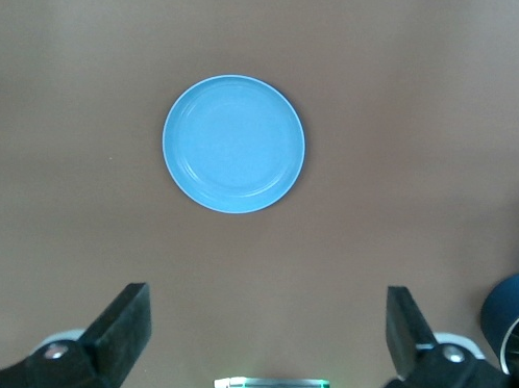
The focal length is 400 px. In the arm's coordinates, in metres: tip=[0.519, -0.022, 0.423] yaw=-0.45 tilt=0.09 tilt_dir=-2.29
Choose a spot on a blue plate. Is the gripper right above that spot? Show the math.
Blue plate: at (235, 137)
Where the gripper would land: (294, 131)
Gap right in the picture ≈ -0.087 m
Gap up in the picture ≈ -0.009 m
Picture right, in the arm's axes = (cos(yaw), sin(yaw)) = (cos(-0.45), sin(-0.45)) = (0.900, -0.435)
Picture up, in the arm's axes = (-sin(yaw), cos(yaw)) = (0.435, 0.900)
Move = gap right × picture right + gap up × picture up = -0.087 × (0.900, -0.435) + (-0.009) × (0.435, 0.900) = (-0.082, 0.030) m
New position = tip + move = (0.519, -0.022) + (-0.082, 0.030) = (0.437, 0.008) m
Length of the move = √((-0.082)² + 0.030²) = 0.087 m
Lined up (within 0.02 m)? 0.087 ≥ 0.02, so no
